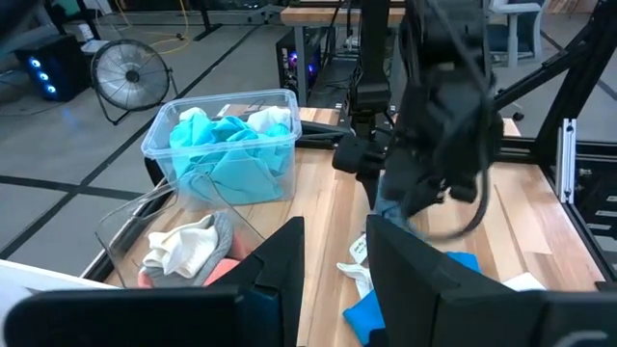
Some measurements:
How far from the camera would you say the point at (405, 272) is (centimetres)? 7.3
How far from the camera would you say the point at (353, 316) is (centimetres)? 40.8
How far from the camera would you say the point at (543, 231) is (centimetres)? 50.8
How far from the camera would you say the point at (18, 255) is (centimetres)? 151.4
